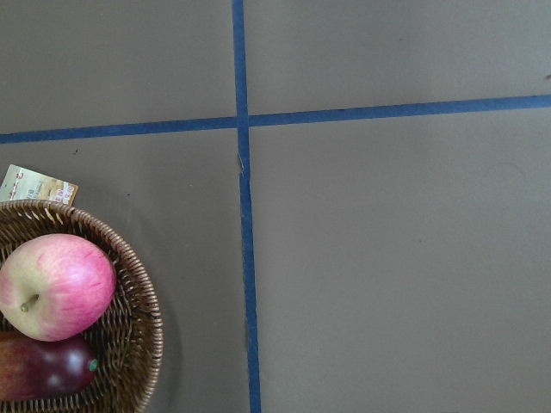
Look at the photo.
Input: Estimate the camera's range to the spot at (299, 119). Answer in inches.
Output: Roughly 13.8 in.
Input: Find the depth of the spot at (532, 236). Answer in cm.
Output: I'd say 33.3 cm.
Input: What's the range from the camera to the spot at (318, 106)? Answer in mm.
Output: 349 mm or so.
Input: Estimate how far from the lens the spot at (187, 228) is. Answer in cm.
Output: Its depth is about 36.4 cm.
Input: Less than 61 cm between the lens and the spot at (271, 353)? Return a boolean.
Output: true
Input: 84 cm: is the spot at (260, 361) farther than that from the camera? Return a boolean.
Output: false
